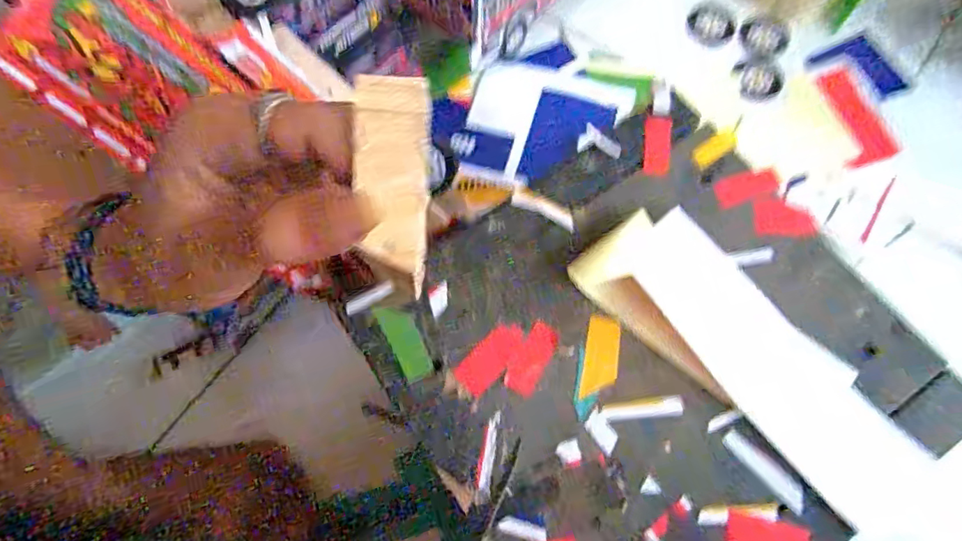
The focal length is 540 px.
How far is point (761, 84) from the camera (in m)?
0.60
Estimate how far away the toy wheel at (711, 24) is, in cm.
62.9
